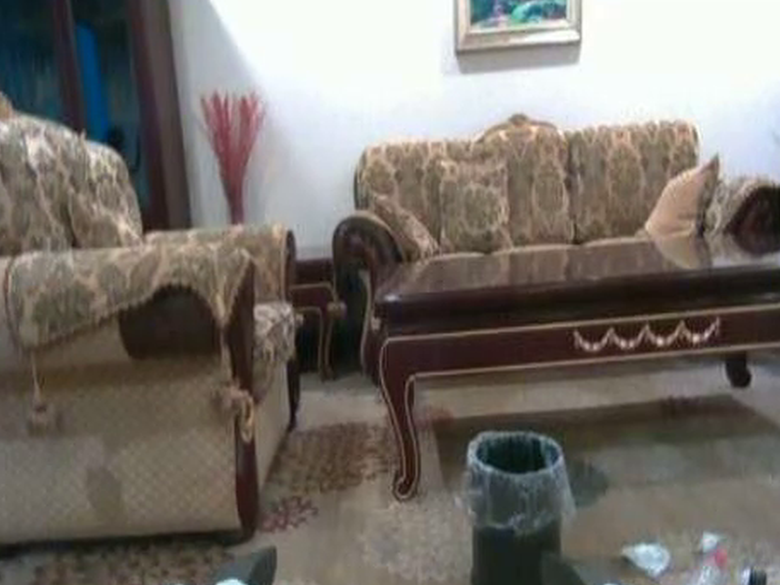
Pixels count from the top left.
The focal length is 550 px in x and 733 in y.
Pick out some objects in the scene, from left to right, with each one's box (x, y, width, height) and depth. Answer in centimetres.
- red dried branch decoration: [200, 92, 65, 132]; 340.3 cm
- patterned cushion: [253, 301, 45, 101]; 189.2 cm
- wooden side table: [291, 258, 55, 122]; 285.7 cm
- patterned cushion: [356, 140, 135, 96]; 324.4 cm
- patterned cushion: [369, 193, 71, 69]; 281.9 cm
- patterned cushion: [438, 161, 75, 90]; 310.3 cm
- patterned cushion: [481, 116, 94, 130]; 326.1 cm
- patterned cushion: [568, 121, 130, 122]; 321.5 cm

